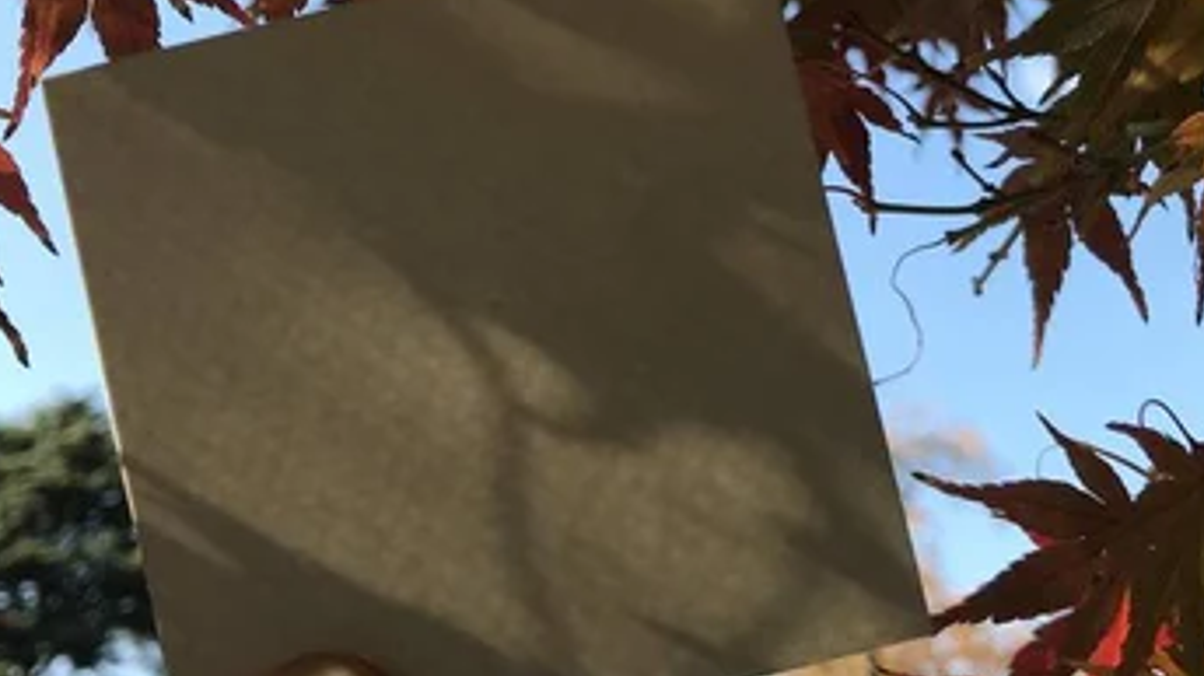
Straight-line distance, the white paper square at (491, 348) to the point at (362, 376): 18 millimeters.
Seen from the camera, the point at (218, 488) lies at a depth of 359 millimeters.
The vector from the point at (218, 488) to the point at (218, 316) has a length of 22 millimeters.
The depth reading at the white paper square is 360 millimeters.
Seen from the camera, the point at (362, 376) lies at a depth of 362 millimeters.
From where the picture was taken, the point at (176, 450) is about 360 millimeters away.
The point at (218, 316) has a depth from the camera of 362 millimeters.
